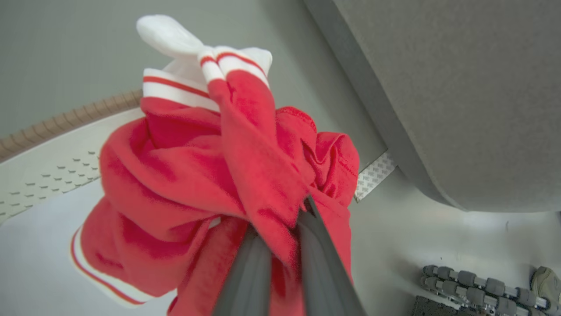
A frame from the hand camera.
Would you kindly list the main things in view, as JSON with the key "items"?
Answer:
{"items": ["red garment with white striped trim", "dark gripper fingers", "large grey rounded object", "rack of dumbbells", "white perforated surface with a tan ribbed edge"]}
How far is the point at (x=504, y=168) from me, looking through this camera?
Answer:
The depth is 23.4 cm.
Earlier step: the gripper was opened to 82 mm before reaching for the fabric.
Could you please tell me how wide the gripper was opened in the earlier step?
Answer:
It was 82 mm.
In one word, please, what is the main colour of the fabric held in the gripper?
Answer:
Red
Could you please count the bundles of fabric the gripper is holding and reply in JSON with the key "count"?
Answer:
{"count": 1}
